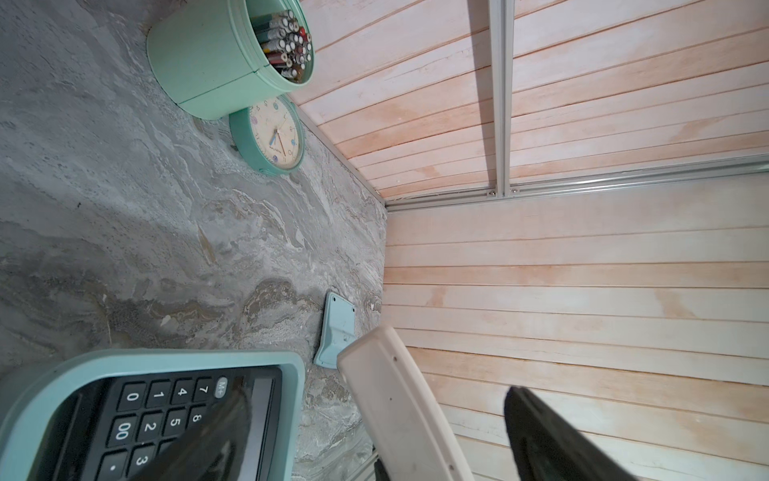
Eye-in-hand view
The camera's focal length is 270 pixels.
1. How is the black calculator positioned relative to the gripper's fingertips? Answer with x, y, z in millimeters, where the camera axes are x right, y down, z forward.
-178, 62, 91
2. State the position of the clock relative to the fingertips of the gripper as x, y, z values in millimeters, with the camera axes being x right, y down, z forward.
-167, -216, 306
